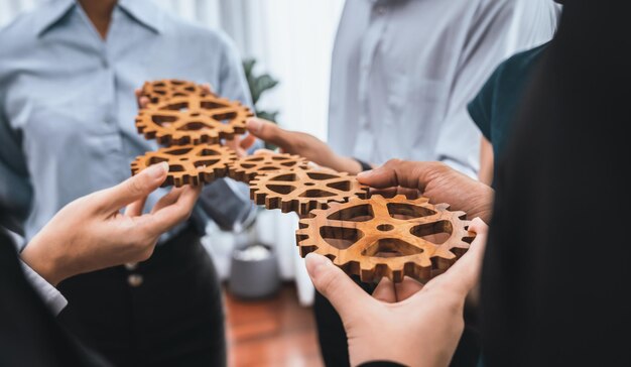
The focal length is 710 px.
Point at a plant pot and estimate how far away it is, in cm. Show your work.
Pixel: (254, 272)
Edges: (249, 298), (259, 243)
Apparent size = √((259 - 249)² + (298 - 243)²) = 56 px
True size ≈ 20.0 cm
Depth = focal length · true size / apparent size = 710 · 20.0 / 56 = 253.6 cm
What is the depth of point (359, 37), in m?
1.314
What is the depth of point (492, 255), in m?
0.576
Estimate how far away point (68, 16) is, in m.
1.267
